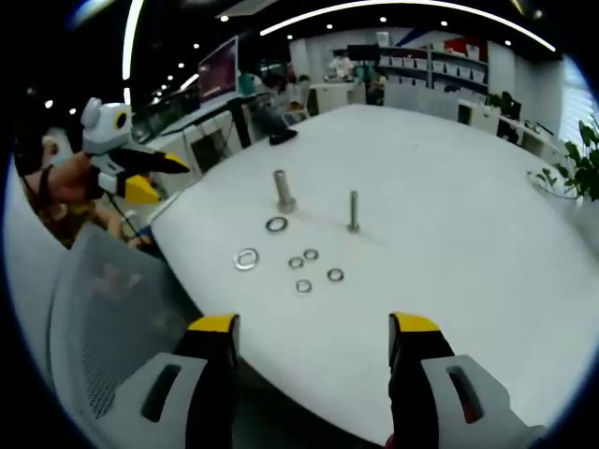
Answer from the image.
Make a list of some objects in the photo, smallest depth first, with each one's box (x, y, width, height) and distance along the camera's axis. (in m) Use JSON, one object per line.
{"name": "metal washer", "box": [296, 279, 16, 15], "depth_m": 0.216}
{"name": "metal washer", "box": [327, 268, 17, 14], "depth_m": 0.221}
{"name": "metal washer", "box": [288, 256, 16, 13], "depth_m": 0.242}
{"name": "metal washer", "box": [303, 249, 16, 12], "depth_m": 0.247}
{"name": "metal washer", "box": [234, 248, 25, 23], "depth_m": 0.250}
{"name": "metal bolt", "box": [347, 191, 12, 42], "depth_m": 0.263}
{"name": "metal washer", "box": [266, 216, 22, 17], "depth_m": 0.299}
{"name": "metal bolt", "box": [273, 170, 24, 44], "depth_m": 0.310}
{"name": "gray mesh chair", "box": [282, 81, 28, 45], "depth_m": 1.919}

